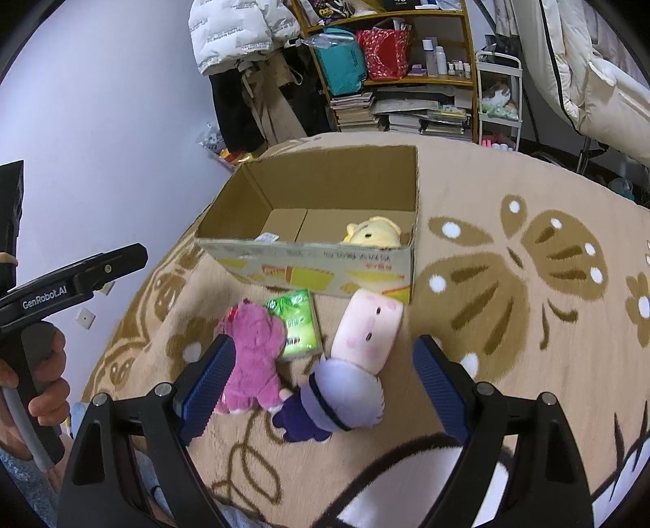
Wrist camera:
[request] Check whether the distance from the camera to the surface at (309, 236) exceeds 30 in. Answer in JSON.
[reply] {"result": false}
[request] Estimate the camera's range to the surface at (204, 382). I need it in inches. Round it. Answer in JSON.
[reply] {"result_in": 3}
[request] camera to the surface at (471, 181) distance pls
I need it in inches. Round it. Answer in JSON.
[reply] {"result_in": 14}
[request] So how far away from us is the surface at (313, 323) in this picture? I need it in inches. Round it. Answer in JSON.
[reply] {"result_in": 10}
